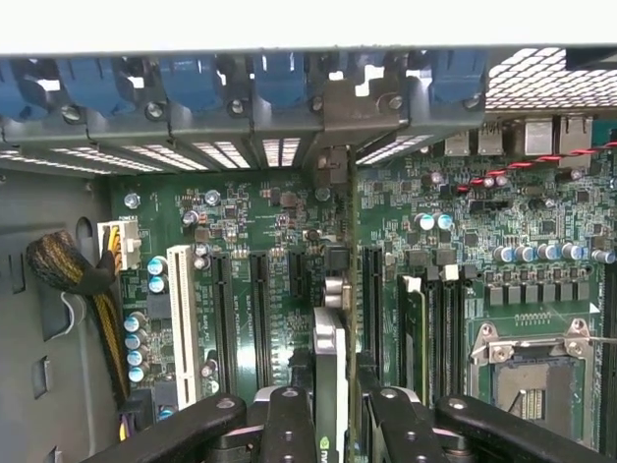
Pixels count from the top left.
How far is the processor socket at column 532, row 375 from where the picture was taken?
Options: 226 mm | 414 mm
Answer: 226 mm
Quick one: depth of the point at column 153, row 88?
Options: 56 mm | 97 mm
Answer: 97 mm
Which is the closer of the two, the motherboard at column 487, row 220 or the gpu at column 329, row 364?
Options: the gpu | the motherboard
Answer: the gpu
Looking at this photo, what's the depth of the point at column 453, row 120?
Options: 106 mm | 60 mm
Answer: 106 mm
